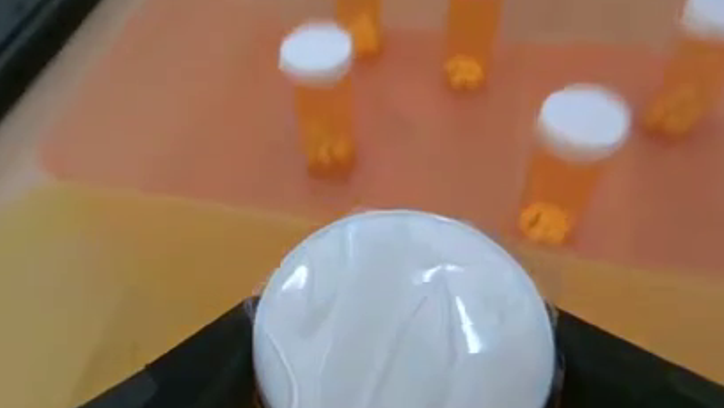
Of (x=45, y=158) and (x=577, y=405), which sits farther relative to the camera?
(x=45, y=158)

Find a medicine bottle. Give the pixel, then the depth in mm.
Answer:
(403, 341), 85 mm

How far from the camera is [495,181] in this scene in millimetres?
245

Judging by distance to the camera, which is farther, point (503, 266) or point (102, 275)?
point (102, 275)

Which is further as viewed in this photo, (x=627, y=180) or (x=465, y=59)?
(x=465, y=59)

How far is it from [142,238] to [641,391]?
0.649 feet

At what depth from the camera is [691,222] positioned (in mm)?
229

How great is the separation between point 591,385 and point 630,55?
0.253 metres

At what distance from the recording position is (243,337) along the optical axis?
8.6 cm

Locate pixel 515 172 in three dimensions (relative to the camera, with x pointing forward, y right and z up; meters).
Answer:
(0.248, 0.065, 0.013)

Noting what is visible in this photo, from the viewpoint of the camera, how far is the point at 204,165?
0.842 ft

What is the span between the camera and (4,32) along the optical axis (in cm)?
30.0

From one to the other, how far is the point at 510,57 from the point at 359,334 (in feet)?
0.780

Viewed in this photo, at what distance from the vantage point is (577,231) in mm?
229

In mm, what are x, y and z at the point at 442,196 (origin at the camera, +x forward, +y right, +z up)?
(242, 34, 3)

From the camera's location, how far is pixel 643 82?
10.90 inches

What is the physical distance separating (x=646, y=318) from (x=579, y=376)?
143 mm

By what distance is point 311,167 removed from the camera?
0.832ft
